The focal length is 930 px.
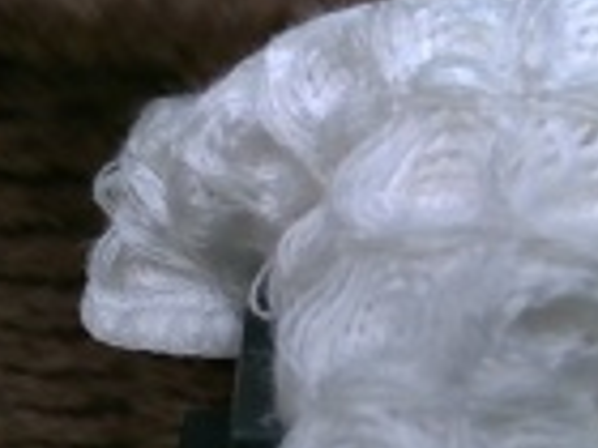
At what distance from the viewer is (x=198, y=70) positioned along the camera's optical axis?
0.072m

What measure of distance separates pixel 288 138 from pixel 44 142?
0.085ft

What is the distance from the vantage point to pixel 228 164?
0.077m

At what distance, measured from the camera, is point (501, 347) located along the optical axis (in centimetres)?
6.6

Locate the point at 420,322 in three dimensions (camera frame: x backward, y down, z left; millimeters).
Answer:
(-68, 7, -9)

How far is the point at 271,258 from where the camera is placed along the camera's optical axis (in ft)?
0.268

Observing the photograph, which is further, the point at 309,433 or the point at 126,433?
the point at 126,433

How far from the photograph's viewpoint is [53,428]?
15.3cm

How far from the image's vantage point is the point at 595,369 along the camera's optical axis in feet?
0.221

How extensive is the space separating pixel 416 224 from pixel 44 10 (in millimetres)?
37

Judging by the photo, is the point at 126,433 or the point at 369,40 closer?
the point at 369,40

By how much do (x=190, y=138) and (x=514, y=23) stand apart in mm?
27

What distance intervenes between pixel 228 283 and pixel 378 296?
2.4cm

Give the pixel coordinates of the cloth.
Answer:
[506,142]

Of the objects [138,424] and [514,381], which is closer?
[514,381]

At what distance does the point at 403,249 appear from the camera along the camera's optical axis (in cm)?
6.8

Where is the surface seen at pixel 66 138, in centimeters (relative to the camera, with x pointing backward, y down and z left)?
(-8.2, -0.7, 2.0)

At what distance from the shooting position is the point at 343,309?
0.070 meters
